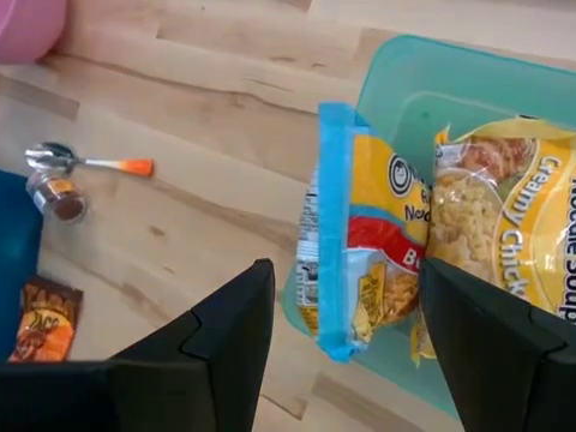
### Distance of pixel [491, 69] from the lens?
I'd say 25.3 cm.

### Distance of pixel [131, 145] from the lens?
I'd say 40.9 cm.

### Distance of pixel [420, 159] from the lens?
I'd say 27.2 cm.

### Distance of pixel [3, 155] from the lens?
I'd say 51.6 cm.

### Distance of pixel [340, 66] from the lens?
I'd say 30.7 cm.

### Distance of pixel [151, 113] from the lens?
I'd say 39.9 cm.

